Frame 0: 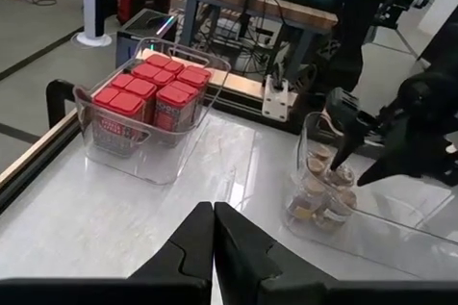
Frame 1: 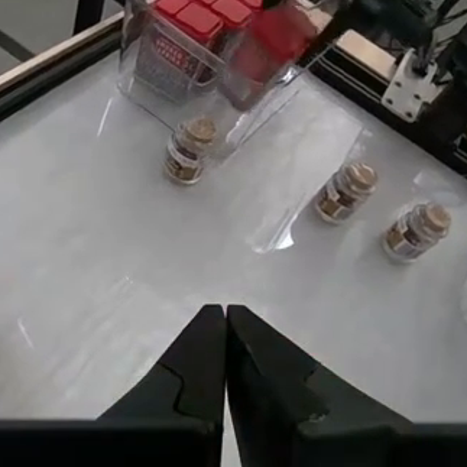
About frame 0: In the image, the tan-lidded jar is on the right.
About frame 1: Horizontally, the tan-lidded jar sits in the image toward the right.
